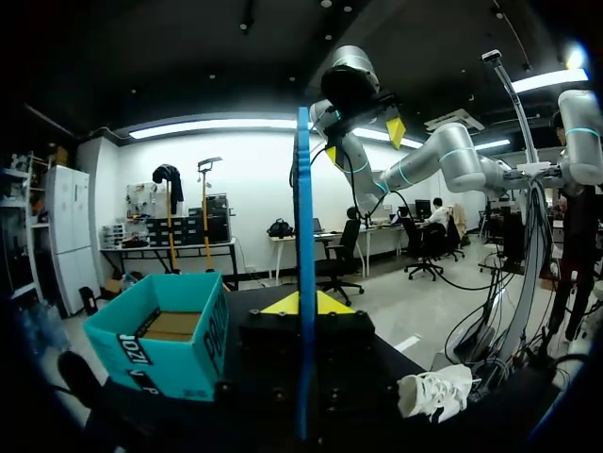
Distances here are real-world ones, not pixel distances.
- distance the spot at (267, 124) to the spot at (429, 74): 10.1 feet
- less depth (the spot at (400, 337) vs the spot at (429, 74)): the spot at (400, 337)
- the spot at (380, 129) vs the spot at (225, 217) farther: the spot at (380, 129)
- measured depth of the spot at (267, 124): 9.1 feet
